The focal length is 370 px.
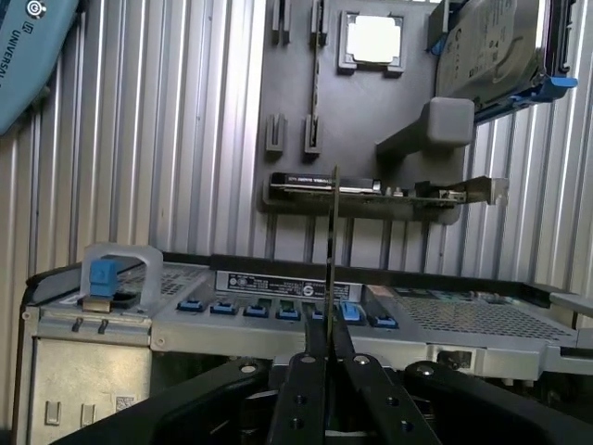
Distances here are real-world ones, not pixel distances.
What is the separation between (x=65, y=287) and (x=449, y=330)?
0.248m

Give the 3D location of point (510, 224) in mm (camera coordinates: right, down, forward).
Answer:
(226, -2, 382)

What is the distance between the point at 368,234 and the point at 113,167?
267 mm

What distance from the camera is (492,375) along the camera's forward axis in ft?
0.690

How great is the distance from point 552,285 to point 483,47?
0.263 metres

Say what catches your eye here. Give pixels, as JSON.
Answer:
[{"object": "ram", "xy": [333, 231]}]

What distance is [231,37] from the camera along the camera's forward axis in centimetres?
36.2

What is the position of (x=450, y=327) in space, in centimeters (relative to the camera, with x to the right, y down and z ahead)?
(10.4, 6.8, 24.3)

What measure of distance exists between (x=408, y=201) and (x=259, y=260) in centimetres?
15.0

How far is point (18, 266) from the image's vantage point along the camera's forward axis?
0.364 metres

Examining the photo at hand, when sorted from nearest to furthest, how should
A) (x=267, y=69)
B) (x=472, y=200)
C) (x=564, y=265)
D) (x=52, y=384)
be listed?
1. (x=52, y=384)
2. (x=472, y=200)
3. (x=267, y=69)
4. (x=564, y=265)

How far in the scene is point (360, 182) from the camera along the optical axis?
0.294m

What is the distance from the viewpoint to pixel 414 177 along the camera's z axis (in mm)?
367

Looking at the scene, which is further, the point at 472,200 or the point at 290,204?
the point at 290,204

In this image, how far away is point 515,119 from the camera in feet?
1.235

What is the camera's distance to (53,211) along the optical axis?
364 mm

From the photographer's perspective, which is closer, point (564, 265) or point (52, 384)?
point (52, 384)

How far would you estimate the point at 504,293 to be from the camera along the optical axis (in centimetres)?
36.2
